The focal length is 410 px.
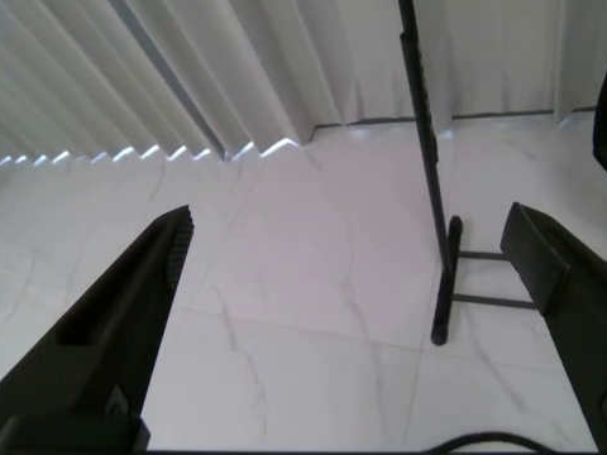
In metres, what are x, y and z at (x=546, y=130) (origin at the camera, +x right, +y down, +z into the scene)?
(0.825, -0.327, 1.357)

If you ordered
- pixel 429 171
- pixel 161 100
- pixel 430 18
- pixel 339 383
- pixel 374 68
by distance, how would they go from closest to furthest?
1. pixel 429 171
2. pixel 339 383
3. pixel 430 18
4. pixel 374 68
5. pixel 161 100

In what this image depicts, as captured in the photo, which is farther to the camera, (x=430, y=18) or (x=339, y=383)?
(x=430, y=18)

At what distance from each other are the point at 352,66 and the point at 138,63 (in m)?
0.848

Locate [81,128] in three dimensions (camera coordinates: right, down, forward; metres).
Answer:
(-1.124, -0.504, 2.111)

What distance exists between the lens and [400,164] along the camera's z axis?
149.1cm

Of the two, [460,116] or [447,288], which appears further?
[460,116]

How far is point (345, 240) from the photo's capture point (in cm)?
136.9

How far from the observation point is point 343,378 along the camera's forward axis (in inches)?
43.17

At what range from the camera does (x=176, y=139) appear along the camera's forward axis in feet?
6.517

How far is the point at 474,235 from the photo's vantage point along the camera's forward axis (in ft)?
4.000

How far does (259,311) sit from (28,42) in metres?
1.487

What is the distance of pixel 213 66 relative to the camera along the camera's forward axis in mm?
1579

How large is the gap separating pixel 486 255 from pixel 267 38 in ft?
3.467

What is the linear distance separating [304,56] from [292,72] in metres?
0.088

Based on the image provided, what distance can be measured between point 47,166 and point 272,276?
1797 mm

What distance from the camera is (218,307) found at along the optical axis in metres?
1.384

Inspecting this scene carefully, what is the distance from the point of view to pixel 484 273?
1.133 m

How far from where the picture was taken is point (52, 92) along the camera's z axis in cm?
193.8

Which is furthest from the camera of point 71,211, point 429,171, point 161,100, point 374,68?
point 71,211

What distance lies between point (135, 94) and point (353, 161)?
1.004 metres

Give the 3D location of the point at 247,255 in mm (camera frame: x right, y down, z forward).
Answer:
(-199, 103, 1480)
